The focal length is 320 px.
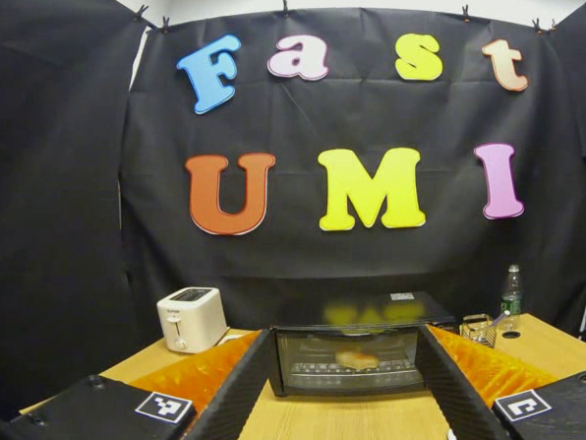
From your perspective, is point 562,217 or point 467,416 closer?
point 467,416

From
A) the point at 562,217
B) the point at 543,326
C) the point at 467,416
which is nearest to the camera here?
the point at 467,416

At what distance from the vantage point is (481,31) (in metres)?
0.896

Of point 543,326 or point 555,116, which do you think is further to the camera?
point 555,116

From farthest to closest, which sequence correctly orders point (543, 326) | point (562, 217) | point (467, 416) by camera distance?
1. point (562, 217)
2. point (543, 326)
3. point (467, 416)

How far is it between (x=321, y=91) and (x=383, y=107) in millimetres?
219

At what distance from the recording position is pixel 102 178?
893 millimetres

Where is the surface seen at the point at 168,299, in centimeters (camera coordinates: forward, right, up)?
(69.6, -30.6, -21.9)

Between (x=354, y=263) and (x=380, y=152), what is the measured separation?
39.7cm

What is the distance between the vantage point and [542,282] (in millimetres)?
796

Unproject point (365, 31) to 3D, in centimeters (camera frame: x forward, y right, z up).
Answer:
(95.2, 24.1, 79.6)

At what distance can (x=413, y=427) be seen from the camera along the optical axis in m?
0.366

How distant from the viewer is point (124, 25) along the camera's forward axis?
2.857 ft

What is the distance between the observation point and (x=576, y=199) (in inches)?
29.39

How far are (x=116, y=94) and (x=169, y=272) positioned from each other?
2.386 feet

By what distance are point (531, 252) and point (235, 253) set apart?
97.4 centimetres

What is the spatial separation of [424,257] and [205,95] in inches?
37.28

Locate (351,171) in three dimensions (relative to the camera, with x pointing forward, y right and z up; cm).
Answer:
(93.1, 17.7, 16.7)

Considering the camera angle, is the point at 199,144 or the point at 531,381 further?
the point at 199,144

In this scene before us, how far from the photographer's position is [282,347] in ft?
1.556

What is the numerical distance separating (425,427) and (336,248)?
2.064ft

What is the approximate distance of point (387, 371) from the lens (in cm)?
47.3

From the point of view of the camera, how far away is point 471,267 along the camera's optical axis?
33.44 inches
